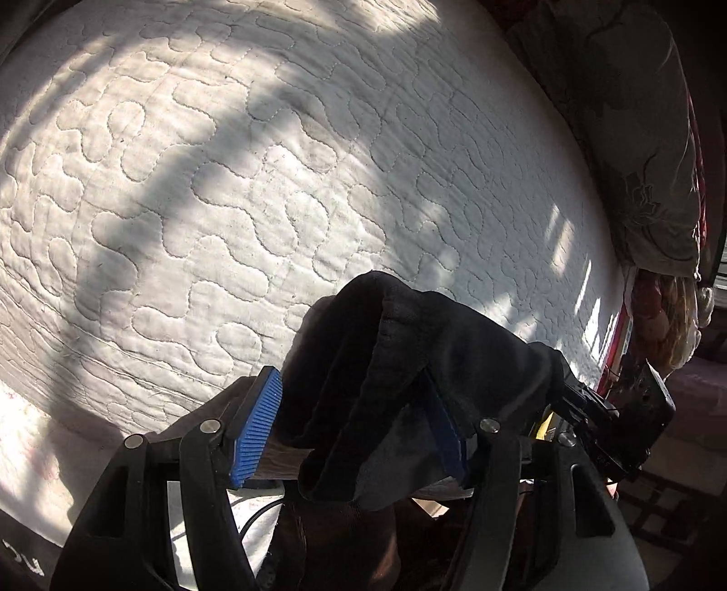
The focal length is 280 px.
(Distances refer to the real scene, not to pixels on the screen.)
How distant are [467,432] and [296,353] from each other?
0.285 feet

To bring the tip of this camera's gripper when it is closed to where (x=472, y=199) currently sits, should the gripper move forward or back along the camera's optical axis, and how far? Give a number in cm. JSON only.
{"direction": "forward", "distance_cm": 3.5}

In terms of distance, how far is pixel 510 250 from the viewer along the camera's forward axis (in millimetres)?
193

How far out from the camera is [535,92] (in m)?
0.211

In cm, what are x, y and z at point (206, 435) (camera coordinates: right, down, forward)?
(-3.9, 3.8, 6.3)

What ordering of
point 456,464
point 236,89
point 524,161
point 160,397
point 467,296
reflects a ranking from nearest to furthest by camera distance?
point 456,464
point 236,89
point 160,397
point 467,296
point 524,161

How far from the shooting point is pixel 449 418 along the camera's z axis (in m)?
0.075

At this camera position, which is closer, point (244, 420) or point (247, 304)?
point (244, 420)

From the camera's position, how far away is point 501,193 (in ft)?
0.592

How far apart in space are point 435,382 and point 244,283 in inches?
3.37

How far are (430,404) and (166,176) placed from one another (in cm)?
13.4

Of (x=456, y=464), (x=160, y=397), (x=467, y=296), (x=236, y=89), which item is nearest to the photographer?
(x=456, y=464)

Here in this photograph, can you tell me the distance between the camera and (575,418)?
0.203 meters

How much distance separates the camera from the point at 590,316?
33.4 cm

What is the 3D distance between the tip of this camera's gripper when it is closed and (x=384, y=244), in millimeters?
65

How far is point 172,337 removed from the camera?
4.19 inches

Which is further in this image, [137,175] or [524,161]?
[524,161]

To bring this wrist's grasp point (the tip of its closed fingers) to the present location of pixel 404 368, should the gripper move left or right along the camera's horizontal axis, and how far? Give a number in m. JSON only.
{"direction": "right", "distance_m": 0.021}

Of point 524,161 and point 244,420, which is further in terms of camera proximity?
point 524,161

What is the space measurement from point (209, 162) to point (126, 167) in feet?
0.126

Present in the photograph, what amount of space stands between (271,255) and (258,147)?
0.047 metres

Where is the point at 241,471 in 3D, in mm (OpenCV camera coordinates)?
(-30, 48, 62)

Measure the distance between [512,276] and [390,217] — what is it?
12.7 cm

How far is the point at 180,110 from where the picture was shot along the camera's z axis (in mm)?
82

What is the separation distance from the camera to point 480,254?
0.175 meters

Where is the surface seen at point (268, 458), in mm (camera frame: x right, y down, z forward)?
(-54, 107, 158)

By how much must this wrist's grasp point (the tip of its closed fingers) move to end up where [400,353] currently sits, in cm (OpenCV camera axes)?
(2.0, -1.3, -2.5)
